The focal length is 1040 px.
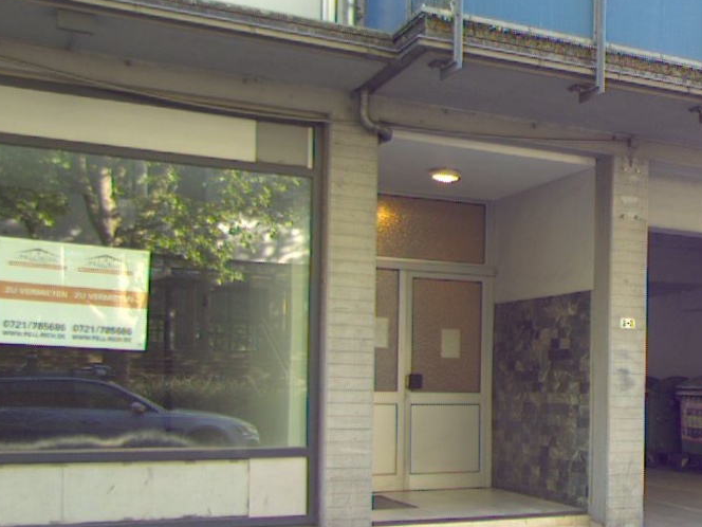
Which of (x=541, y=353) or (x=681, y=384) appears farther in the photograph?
(x=681, y=384)

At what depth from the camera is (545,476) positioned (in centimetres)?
1002

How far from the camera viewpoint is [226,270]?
39.2ft

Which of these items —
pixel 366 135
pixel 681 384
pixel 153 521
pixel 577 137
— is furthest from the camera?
pixel 681 384

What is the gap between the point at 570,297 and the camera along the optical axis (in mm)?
9787

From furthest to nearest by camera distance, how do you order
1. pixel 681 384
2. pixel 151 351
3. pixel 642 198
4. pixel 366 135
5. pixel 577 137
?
pixel 151 351
pixel 681 384
pixel 642 198
pixel 577 137
pixel 366 135

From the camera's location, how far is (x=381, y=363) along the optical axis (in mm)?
11161

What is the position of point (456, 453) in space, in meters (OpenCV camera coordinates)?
(1.13, 1.97, 11.31)

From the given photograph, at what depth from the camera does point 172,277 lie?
53.7 feet

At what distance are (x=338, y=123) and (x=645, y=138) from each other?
2887 mm

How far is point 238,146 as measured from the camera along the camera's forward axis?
8487 mm

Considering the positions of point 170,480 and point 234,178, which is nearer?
point 170,480

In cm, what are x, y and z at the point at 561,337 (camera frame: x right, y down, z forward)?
(199, 65, 979)

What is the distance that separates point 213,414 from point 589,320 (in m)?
4.93

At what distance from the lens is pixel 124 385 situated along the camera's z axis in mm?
21738

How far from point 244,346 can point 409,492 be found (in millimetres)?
2236

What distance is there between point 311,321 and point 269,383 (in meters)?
1.20

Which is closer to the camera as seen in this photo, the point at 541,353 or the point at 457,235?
the point at 541,353

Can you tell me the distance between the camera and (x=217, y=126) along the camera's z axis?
27.6 ft

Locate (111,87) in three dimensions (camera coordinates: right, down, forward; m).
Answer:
(-1.62, -1.18, 8.20)

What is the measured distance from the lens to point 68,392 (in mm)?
21467

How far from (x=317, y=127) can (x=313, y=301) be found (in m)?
1.30

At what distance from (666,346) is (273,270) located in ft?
33.0
